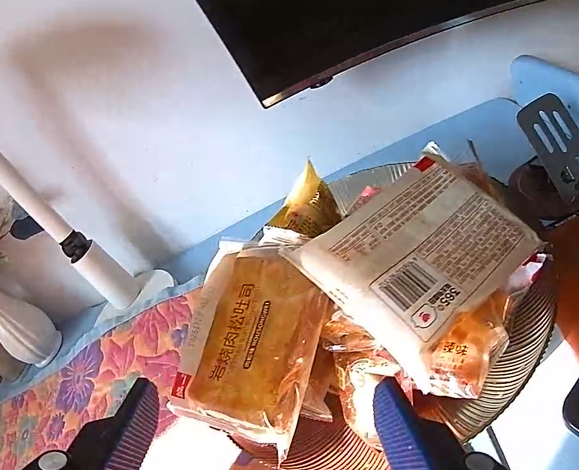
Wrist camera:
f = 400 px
If you measured straight from the metal stand located at (557, 143) to the barcode located at (406, 285) with a ruler, what would you get?
A. 13.7 cm B. 44.4 cm C. 80.0 cm D. 24.7 cm
Answer: D
From this vantage point, how far off is the small yellow sachet located at (309, 200)?
A. 55.5 cm B. 31.5 cm C. 172.5 cm D. 97.9 cm
Answer: B
Please compute the straight-line distance between the surface at (350, 444) and the surface at (576, 259).
A. 7.9 cm B. 22.6 cm C. 13.4 cm D. 38.1 cm
Answer: B
